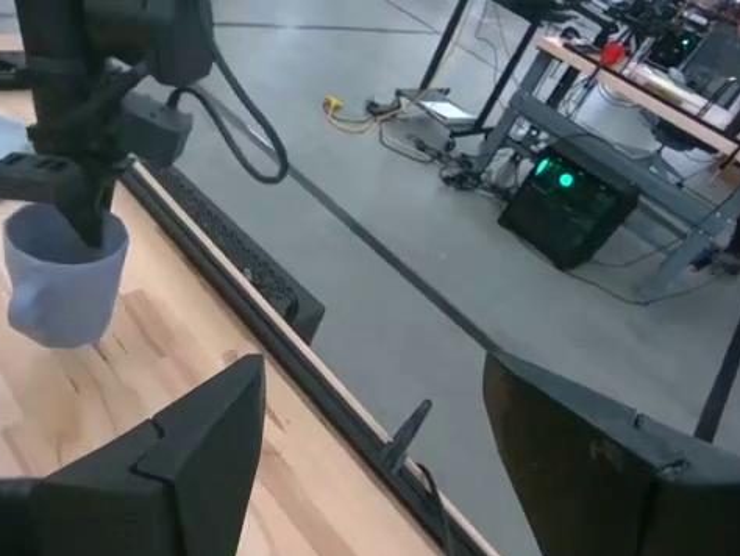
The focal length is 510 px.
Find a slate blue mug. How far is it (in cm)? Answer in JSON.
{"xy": [66, 272], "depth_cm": 36.2}
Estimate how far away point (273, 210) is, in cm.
216.4
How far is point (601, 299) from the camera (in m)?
2.497
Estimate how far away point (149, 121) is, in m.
0.372
